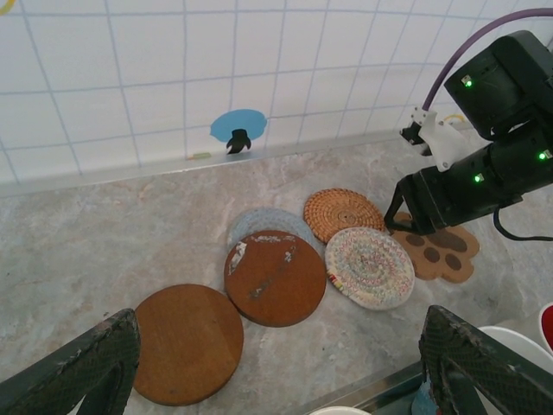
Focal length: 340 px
1. Would a small pan to the right move the paw-shaped cork coaster seen at (442, 254) closer to the edge of the picture?
no
2. If x were measured rightward from the left edge, which of the paw-shaped cork coaster seen at (442, 254) and the image centre would have the higher x, the centre or the object?
the object
